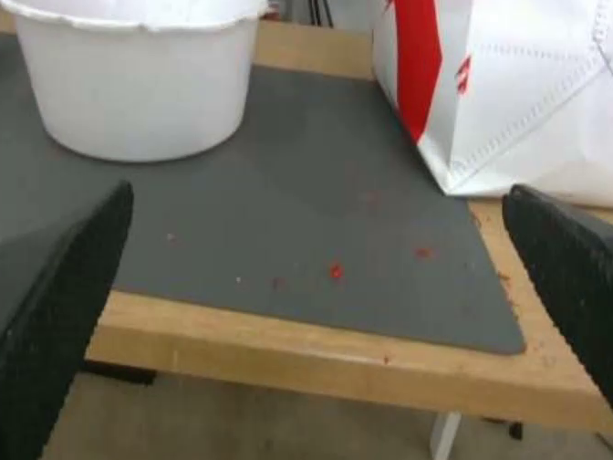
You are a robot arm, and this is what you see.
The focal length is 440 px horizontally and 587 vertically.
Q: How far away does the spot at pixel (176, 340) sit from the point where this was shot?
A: about 23.2cm
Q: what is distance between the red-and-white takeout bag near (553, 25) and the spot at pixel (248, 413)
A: about 105.9cm
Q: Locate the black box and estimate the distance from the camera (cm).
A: The camera can't see the black box from here.
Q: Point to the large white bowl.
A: (132, 60)
